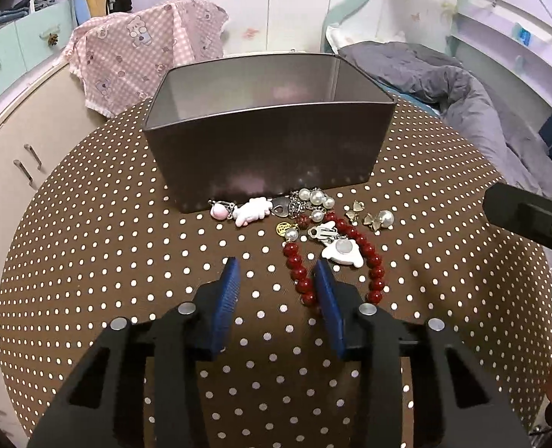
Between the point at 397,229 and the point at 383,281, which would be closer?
the point at 383,281

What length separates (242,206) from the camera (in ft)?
0.47

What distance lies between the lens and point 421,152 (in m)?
0.19

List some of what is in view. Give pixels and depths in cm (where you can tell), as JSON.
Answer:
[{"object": "white clip", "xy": [343, 253], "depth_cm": 12.7}, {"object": "red bead bracelet", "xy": [300, 276]}, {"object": "pink charm", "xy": [252, 211], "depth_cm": 14.0}, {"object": "dark metal box", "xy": [269, 154], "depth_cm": 12.3}, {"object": "round brown dotted table", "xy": [124, 276], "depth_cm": 12.0}]

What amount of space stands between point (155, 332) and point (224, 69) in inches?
7.01

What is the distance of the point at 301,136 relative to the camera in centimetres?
11.7

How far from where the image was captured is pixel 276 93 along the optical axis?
0.18 meters

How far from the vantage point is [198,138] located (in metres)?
0.10

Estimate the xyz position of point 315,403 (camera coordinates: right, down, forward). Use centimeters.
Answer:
(1.8, 8.7, 8.8)

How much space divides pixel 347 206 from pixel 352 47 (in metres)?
1.35

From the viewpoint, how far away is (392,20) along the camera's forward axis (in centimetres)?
102.4

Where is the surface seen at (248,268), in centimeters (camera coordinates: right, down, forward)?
(-1.5, 2.5, 12.8)

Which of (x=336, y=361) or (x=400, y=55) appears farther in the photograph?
(x=400, y=55)

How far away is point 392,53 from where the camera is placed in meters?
0.95

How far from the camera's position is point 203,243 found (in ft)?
0.45

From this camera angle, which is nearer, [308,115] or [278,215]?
[308,115]

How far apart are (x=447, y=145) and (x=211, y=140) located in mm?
250

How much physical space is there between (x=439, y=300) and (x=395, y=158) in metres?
0.13
